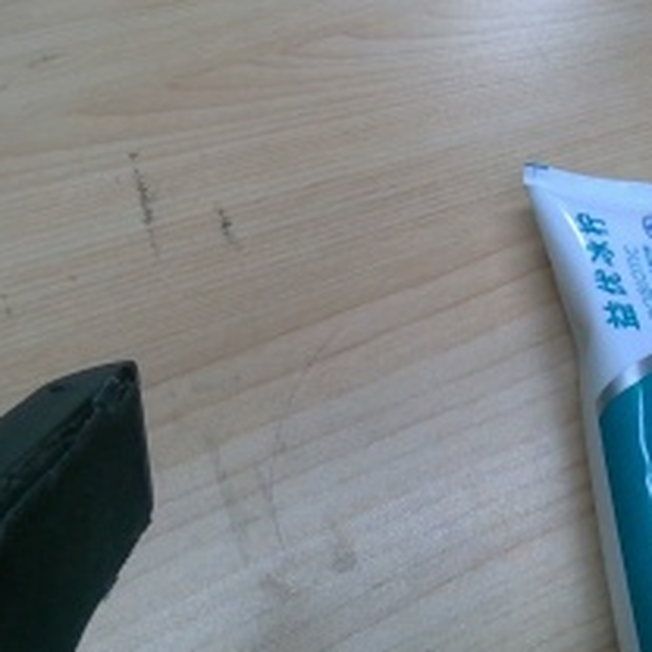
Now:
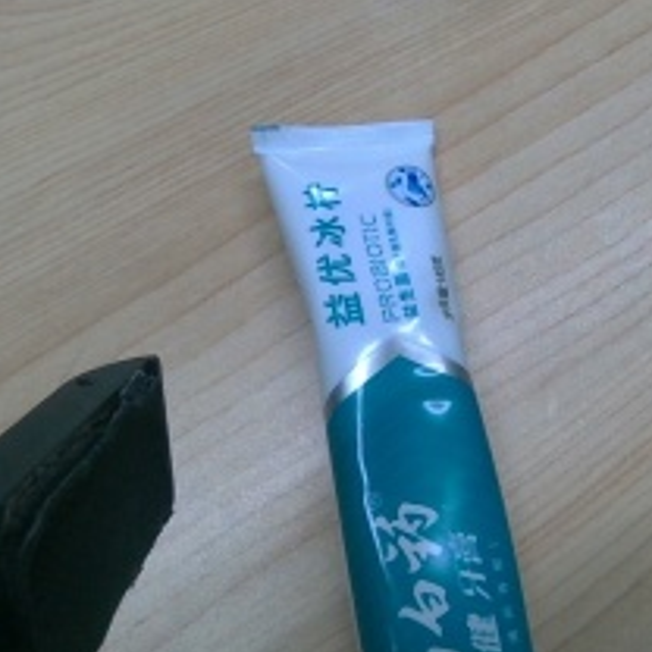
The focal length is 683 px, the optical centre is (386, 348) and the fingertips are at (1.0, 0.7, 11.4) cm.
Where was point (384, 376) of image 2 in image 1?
out of view
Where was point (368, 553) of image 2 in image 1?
[650, 528]
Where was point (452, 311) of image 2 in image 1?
out of view
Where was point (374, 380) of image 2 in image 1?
[650, 378]
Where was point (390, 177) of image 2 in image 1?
[645, 221]
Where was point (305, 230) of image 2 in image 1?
[580, 248]
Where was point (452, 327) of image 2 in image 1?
out of view
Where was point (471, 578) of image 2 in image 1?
out of view
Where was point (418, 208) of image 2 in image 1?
out of view
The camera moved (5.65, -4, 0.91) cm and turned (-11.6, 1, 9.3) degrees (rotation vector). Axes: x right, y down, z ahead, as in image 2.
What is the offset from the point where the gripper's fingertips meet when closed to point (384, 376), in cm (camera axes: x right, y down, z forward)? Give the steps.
Same point in image 1: out of view, so can't triangulate
Depth by eye ≈ 14.2 cm
Right of the camera = (x - centre x) × depth / focal length = (384 - 386) × 14.2 / 683 = 0.0 cm
Down from the camera = (y - centre y) × depth / focal length = (376 - 348) × 14.2 / 683 = 0.6 cm
Offset = (right, down, depth) - fingertips = (0.0, 0.6, 14.2) - (1.0, 0.7, 11.4) = (-1.0, -0.1, 2.8) cm
Would closing now pinch that exact spot? no
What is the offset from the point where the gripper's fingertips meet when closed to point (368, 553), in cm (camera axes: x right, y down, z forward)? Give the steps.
Same point in image 1: (650, 528)
Lens distortion: small
Without the rotation = (650, 528) rotated by (11.6, -1, -9.3) degrees = (644, 344)
Disparity in x = 644 - 368 = 276 px
Pixels from centre = 644 - 386 = 258 px
Depth = (focal length × move right - pixels from centre × move ahead) / disparity = (683 × 5.65 - 258 × 0.91) / 276 = (3858.95 - 234.78) / 276 = 3624.17 / 276 = 13.1 cm
Right of the camera = (x - centre x) × depth / focal length = (368 - 386) × 13.1 / 683 = -0.3 cm
Down from the camera = (y - centre y) × depth / focal length = (553 - 348) × 13.1 / 683 = 3.9 cm
Offset = (right, down, depth) - fingertips = (-0.3, 3.9, 13.1) - (1.0, 0.7, 11.4) = (-1.3, 3.2, 1.7) cm
Would closing now pinch that exact spot? no
